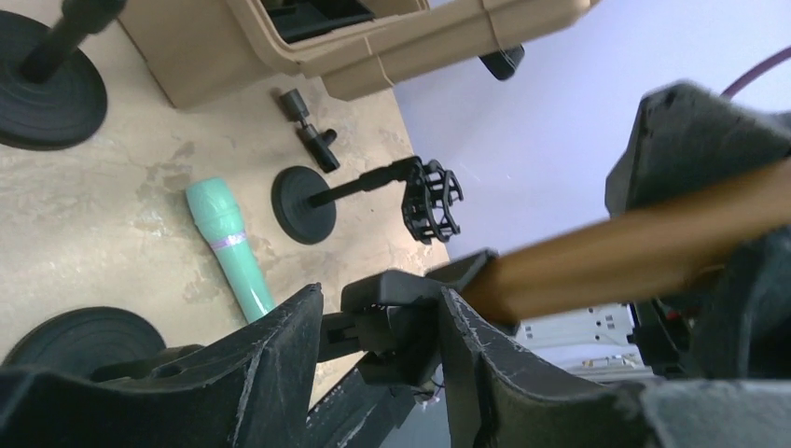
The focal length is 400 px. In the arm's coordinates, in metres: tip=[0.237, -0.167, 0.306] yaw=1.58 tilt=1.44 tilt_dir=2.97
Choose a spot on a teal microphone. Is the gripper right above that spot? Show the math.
Teal microphone: pixel (210, 196)
Where the gripper would land: (380, 293)
Offset right in the picture ~ 0.050 m, after correcting for the viewing angle (in raw pixels, the point is left of the landing spot)
Offset up in the picture ~ 0.167 m
Picture right, in the arm's axes = (cos(yaw), sin(yaw)) = (cos(1.58), sin(1.58)) = (-0.009, 1.000)
Picture up, in the arm's axes = (-sin(yaw), cos(yaw)) = (-1.000, -0.009)
Move = offset right * picture right + offset up * picture up = 0.050 * (-0.009, 1.000) + 0.167 * (-1.000, -0.009) = (-0.167, 0.048) m
Goal = tip + move = (0.237, -0.167) + (-0.167, 0.048) = (0.070, -0.119) m
Length of the move = sqrt((-0.167)**2 + 0.048**2) = 0.174 m
Lined up (within 0.02 m)? 0.174 >= 0.02, so no
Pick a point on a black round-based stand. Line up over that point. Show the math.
Black round-based stand: pixel (306, 221)
Where the gripper would land: (380, 293)
Offset right in the picture ~ 0.195 m, after correcting for the viewing angle (in raw pixels, the point is left of the landing spot)
Offset up in the picture ~ 0.214 m
Picture right, in the arm's axes = (cos(yaw), sin(yaw)) = (cos(1.58), sin(1.58)) = (-0.009, 1.000)
Picture up, in the arm's axes = (-sin(yaw), cos(yaw)) = (-1.000, -0.009)
Move = offset right * picture right + offset up * picture up = 0.195 * (-0.009, 1.000) + 0.214 * (-1.000, -0.009) = (-0.216, 0.193) m
Goal = tip + move = (0.237, -0.167) + (-0.216, 0.193) = (0.021, 0.026) m
Length of the move = sqrt((-0.216)**2 + 0.193**2) = 0.290 m
Already lined up (within 0.02 m)? 0.290 >= 0.02, so no
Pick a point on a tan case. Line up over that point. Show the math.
Tan case: pixel (213, 47)
Where the gripper would land: (380, 293)
Offset right in the picture ~ -0.018 m
Offset up in the picture ~ 0.262 m
Picture right, in the arm's axes = (cos(yaw), sin(yaw)) = (cos(1.58), sin(1.58)) = (-0.009, 1.000)
Picture up, in the arm's axes = (-sin(yaw), cos(yaw)) = (-1.000, -0.009)
Move = offset right * picture right + offset up * picture up = -0.018 * (-0.009, 1.000) + 0.262 * (-1.000, -0.009) = (-0.262, -0.020) m
Goal = tip + move = (0.237, -0.167) + (-0.262, -0.020) = (-0.025, -0.187) m
Length of the move = sqrt((-0.262)**2 + (-0.020)**2) = 0.263 m
Already lined up (within 0.02 m)? 0.263 >= 0.02, so no
